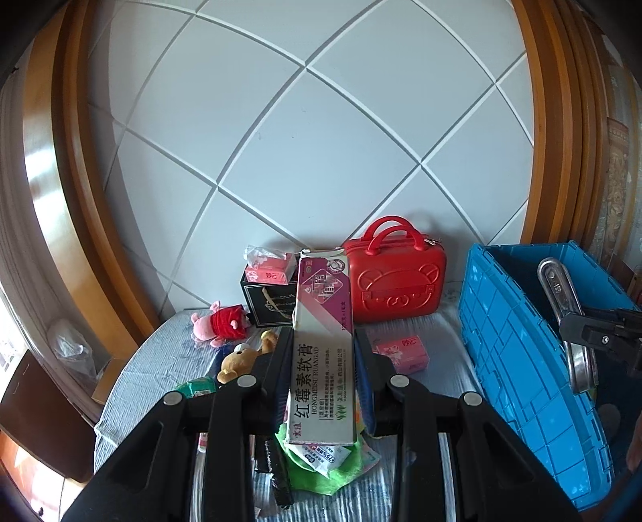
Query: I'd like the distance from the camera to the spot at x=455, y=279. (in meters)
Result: 0.854 meters
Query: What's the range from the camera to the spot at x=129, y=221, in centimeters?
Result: 68.7 centimeters
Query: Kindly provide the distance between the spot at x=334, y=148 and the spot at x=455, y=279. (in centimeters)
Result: 65.3 centimeters
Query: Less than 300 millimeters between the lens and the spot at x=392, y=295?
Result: nope
